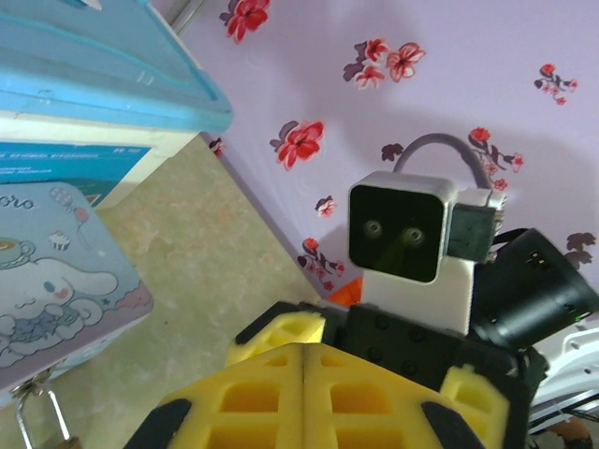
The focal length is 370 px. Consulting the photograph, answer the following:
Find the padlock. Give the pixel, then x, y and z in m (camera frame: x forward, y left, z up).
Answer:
(58,420), at (0.260, 0.172, -0.140)

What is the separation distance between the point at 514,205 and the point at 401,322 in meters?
0.591

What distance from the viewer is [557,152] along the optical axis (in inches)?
24.01

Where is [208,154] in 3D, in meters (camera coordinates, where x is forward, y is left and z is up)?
(0.713, 0.177, 0.135)

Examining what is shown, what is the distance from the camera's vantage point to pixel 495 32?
24.02 inches

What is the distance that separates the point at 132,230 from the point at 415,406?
429mm

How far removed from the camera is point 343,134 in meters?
0.715

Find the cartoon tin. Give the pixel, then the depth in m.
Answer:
(56, 281), 0.242 m

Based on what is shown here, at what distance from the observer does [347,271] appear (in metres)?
0.758

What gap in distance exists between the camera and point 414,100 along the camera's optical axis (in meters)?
0.667

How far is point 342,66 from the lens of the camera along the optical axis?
27.41 inches

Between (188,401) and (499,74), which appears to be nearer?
(188,401)

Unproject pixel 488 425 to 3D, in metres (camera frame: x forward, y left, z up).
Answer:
(0.110, -0.057, -0.061)

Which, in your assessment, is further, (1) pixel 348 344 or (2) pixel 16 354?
(2) pixel 16 354

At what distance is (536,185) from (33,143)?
701 millimetres

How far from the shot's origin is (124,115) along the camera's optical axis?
0.245 m

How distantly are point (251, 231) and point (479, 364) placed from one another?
54.1cm

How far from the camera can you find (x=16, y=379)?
19.2 cm

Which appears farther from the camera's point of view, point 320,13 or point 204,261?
point 320,13
